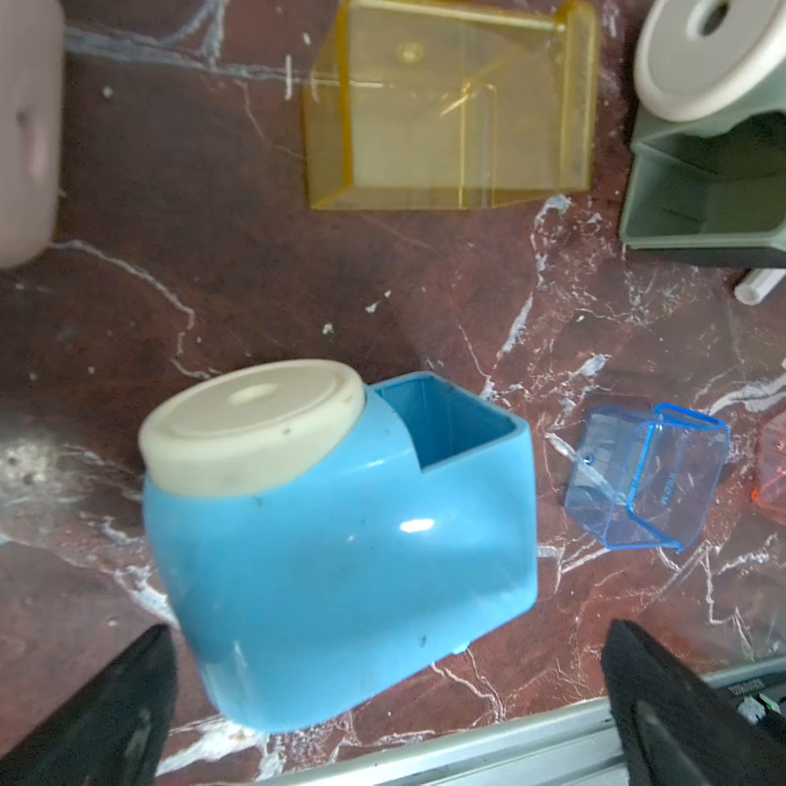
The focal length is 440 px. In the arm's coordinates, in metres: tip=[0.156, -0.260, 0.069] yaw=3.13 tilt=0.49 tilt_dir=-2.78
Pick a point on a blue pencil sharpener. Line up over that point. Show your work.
Blue pencil sharpener: at (341, 543)
Spot straight below the gripper: (392, 639)
Error right in the picture ~ -0.010 m
Error up in the picture ~ 0.024 m
Picture right, in the arm's axes = (cos(yaw), sin(yaw)) = (cos(3.13), sin(3.13)) = (-1.000, 0.012)
Picture up, in the arm's axes = (-sin(yaw), cos(yaw)) = (-0.012, -1.000)
Move = error right * picture right + error up * picture up = -0.010 * (-1.000, 0.012) + 0.024 * (-0.012, -1.000) = (0.010, -0.024) m
Goal = tip + move = (0.156, -0.260) + (0.010, -0.024) = (0.166, -0.284) m
Length of the move = sqrt(0.010**2 + (-0.024)**2) = 0.026 m
Lined up to begin with (within 0.02 m)? 0.026 >= 0.02, so no
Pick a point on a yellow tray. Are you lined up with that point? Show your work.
Yellow tray: at (452, 109)
Spot straight below the gripper: (392, 639)
Error right in the picture ~ 0.021 m
Error up in the picture ~ 0.100 m
Picture right, in the arm's axes = (cos(yaw), sin(yaw)) = (cos(3.13), sin(3.13)) = (-1.000, 0.012)
Picture up, in the arm's axes = (-sin(yaw), cos(yaw)) = (-0.012, -1.000)
Move = error right * picture right + error up * picture up = 0.021 * (-1.000, 0.012) + 0.100 * (-0.012, -1.000) = (-0.022, -0.100) m
Goal = tip + move = (0.156, -0.260) + (-0.022, -0.100) = (0.134, -0.360) m
Length of the move = sqrt((-0.022)**2 + (-0.100)**2) = 0.102 m
Lined up (within 0.02 m)? 0.102 >= 0.02, so no
